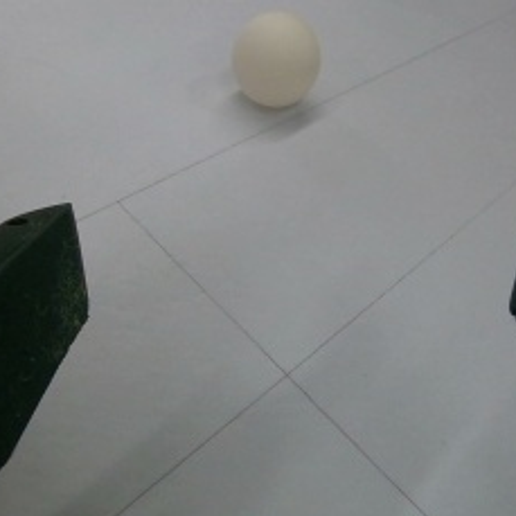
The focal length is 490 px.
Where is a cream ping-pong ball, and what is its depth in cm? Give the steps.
Pixel: (276, 55)
Edges: (233, 59), (318, 59)
Span in pixels = 318 - 233 = 85 px
Actual span ≈ 3.7 cm
Depth = focal length * actual span / span in pixels = 490 * 3.7 / 85 = 21.3 cm
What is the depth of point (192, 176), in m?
0.193
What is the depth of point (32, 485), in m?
0.118
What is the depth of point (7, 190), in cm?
18.0
